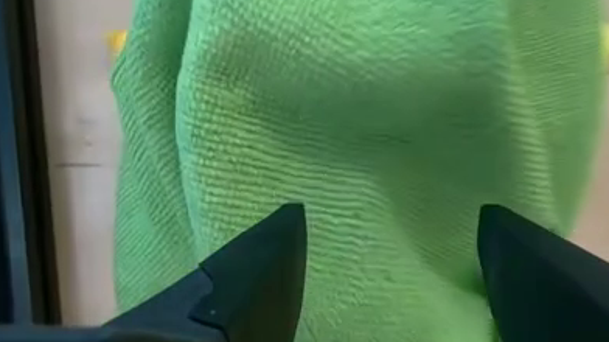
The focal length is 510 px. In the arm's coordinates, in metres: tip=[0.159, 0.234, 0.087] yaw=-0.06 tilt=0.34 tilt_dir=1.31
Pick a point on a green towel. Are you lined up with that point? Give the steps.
Green towel: at (361, 67)
Going straight down, the gripper lands at: (361, 184)
Error right in the image ≈ -0.006 m
Error up in the image ≈ 0.038 m
Image right, in the arm's axes = (cos(yaw), sin(yaw)) = (cos(-0.06), sin(-0.06)) = (0.998, -0.060)
Image up, in the arm's axes = (-sin(yaw), cos(yaw)) = (0.060, 0.998)
Move = error right × image right + error up × image up = -0.006 × (0.998, -0.060) + 0.038 × (0.060, 0.998) = (-0.004, 0.038) m
New position = tip + move = (0.159, 0.234) + (-0.004, 0.038) = (0.155, 0.272) m
Length of the move = √((-0.004)² + 0.038²) = 0.038 m
Lined up (within 0.02 m)? 0.038 ≥ 0.02, so no
